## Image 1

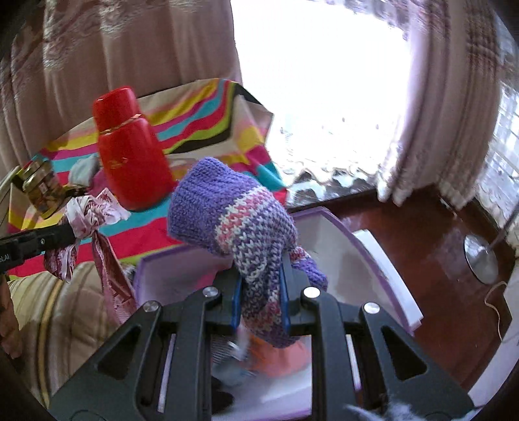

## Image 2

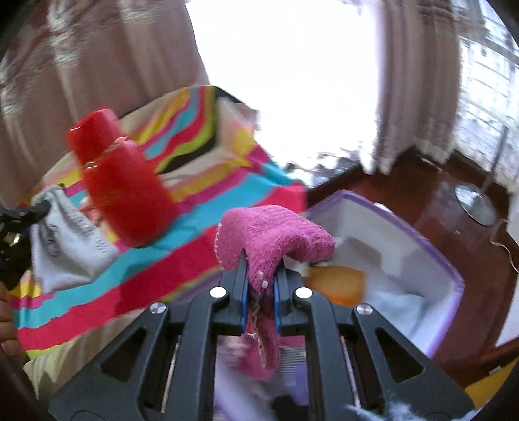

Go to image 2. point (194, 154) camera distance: 19.2 inches
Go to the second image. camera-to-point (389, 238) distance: 10.4 inches
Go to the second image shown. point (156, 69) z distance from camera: 19.1 inches
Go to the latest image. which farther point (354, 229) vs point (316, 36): Point (316, 36)
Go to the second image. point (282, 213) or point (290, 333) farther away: Point (282, 213)
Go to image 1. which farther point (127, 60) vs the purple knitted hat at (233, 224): Point (127, 60)
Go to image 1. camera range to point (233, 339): 8.3 inches
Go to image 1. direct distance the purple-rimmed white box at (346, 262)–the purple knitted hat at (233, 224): 10.1 inches
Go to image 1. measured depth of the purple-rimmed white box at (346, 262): 11.3 inches
